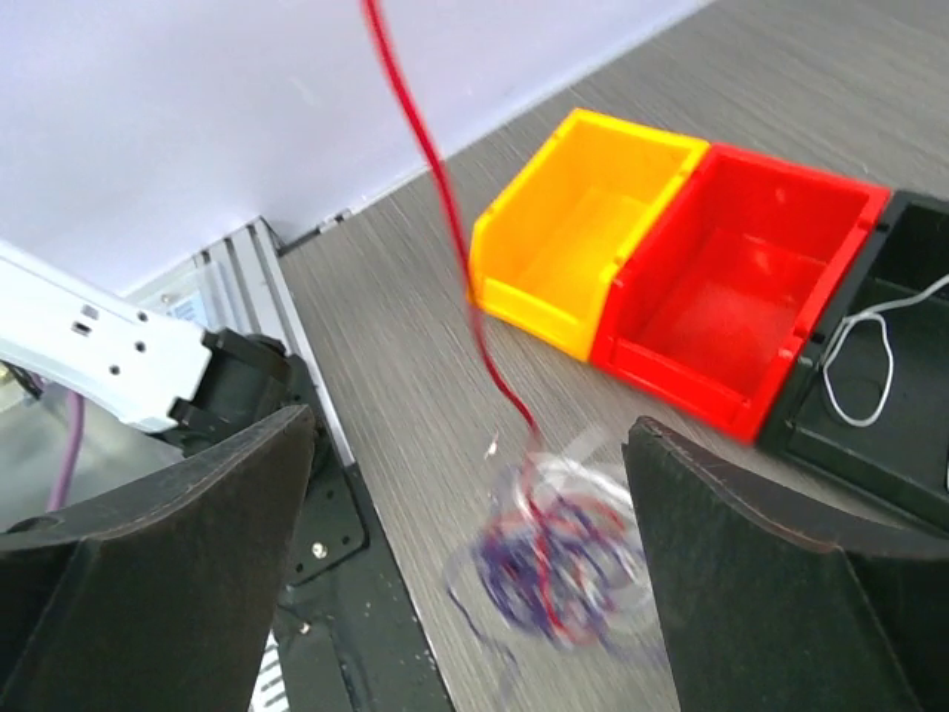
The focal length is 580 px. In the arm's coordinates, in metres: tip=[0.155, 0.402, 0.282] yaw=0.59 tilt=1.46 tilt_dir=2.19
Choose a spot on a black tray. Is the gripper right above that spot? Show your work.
Black tray: at (900, 251)
Going straight down, the gripper lands at: (593, 606)
Gap right in the image ≈ 0.229 m
Gap up in the image ≈ 0.198 m
Image right, in the arm's axes = (cos(yaw), sin(yaw)) = (cos(0.59), sin(0.59)) = (0.831, 0.556)
Image up, in the arm's axes = (-sin(yaw), cos(yaw)) = (-0.556, 0.831)
Move = gap right × image right + gap up × image up = 0.229 × (0.831, 0.556) + 0.198 × (-0.556, 0.831) = (0.080, 0.292) m
New position = tip + move = (0.155, 0.402) + (0.080, 0.292) = (0.235, 0.694) m
Length of the move = √(0.080² + 0.292²) = 0.303 m
Lined up (within 0.02 m)? 0.303 ≥ 0.02, so no
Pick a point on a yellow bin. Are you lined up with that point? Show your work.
Yellow bin: at (552, 244)
Going straight down, the gripper lands at: (593, 606)
Gap right in the image ≈ -0.002 m
Gap up in the image ≈ 0.295 m
Image right, in the arm's axes = (cos(yaw), sin(yaw)) = (cos(0.59), sin(0.59)) = (0.831, 0.556)
Image up, in the arm's axes = (-sin(yaw), cos(yaw)) = (-0.556, 0.831)
Move = gap right × image right + gap up × image up = -0.002 × (0.831, 0.556) + 0.295 × (-0.556, 0.831) = (-0.166, 0.244) m
New position = tip + move = (0.155, 0.402) + (-0.166, 0.244) = (-0.011, 0.646) m
Length of the move = √((-0.166)² + 0.244²) = 0.295 m
Lined up (within 0.02 m)? 0.295 ≥ 0.02, so no
